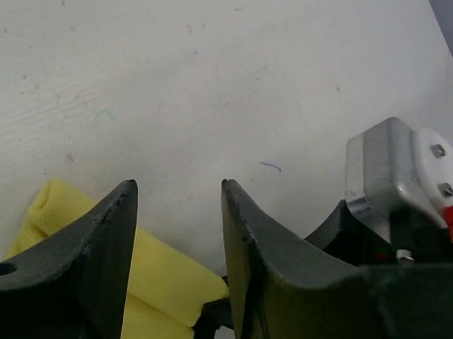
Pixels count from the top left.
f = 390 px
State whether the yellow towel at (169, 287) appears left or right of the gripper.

Left.

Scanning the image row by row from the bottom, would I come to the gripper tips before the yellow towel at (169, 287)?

No.

